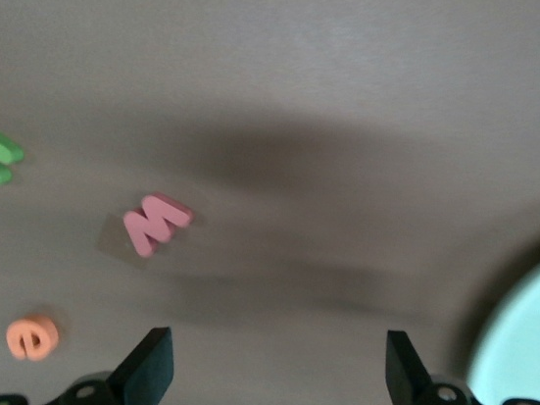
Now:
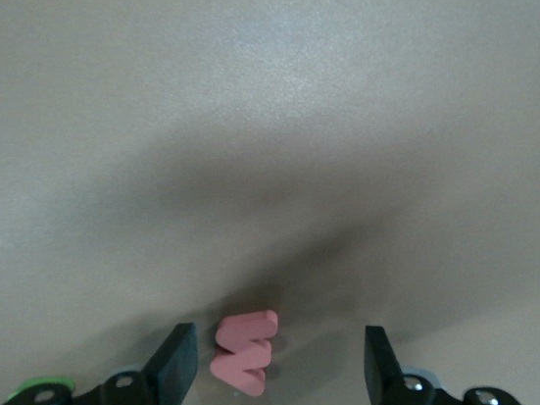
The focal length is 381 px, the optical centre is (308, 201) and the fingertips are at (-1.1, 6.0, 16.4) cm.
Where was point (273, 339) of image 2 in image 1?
[178, 228]
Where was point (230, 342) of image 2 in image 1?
[149, 210]
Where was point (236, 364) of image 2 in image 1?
[143, 226]
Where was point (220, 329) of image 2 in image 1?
[147, 197]
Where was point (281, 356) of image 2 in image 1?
[175, 243]
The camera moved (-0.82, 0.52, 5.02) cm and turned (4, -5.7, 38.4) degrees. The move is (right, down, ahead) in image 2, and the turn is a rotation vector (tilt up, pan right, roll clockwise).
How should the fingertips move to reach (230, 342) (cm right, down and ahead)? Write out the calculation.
In image 1: (149, 210)
Lens distortion: small
Without the rotation = (149, 210) rotated by (-4, 5.7, -38.4) degrees = (235, 317)
Shift in y = 317 - 342 = -25 px
Pixels from centre = 317 - 201 = 116 px
Depth = (focal length * move down - pixels from centre * move ahead) / shift = (381 * 0.52 - 116 * 5.02) / (-25) = (198.12 - 582.32) / (-25) = -384.2 / (-25) = 15.4 cm
Right of the camera = (x - centre x) * depth / focal length = (230 - 308) * 15.4 / 381 = -3.2 cm
Down from the camera = (y - centre y) * depth / focal length = (342 - 201) * 15.4 / 381 = 5.7 cm
Offset = (right, down, depth) - fingertips = (-3.2, 5.7, 15.4) - (-1.1, 6.0, 16.4) = (-2.1, -0.3, -1.0) cm
Between the fingers? maybe
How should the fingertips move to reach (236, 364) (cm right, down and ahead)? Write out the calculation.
In image 1: (143, 226)
Lens distortion: small
Without the rotation = (143, 226) rotated by (-4, 5.7, -38.4) degrees = (240, 333)
Shift in y = 333 - 364 = -31 px
Pixels from centre = 333 - 201 = 132 px
Depth = (focal length * move down - pixels from centre * move ahead) / shift = (381 * 0.52 - 132 * 5.02) / (-31) = (198.12 - 662.64) / (-31) = -464.52 / (-31) = 15.0 cm
Right of the camera = (x - centre x) * depth / focal length = (236 - 308) * 15.0 / 381 = -2.8 cm
Down from the camera = (y - centre y) * depth / focal length = (364 - 201) * 15.0 / 381 = 6.4 cm
Offset = (right, down, depth) - fingertips = (-2.8, 6.4, 15.0) - (-1.1, 6.0, 16.4) = (-1.7, 0.4, -1.4) cm
Between the fingers? yes
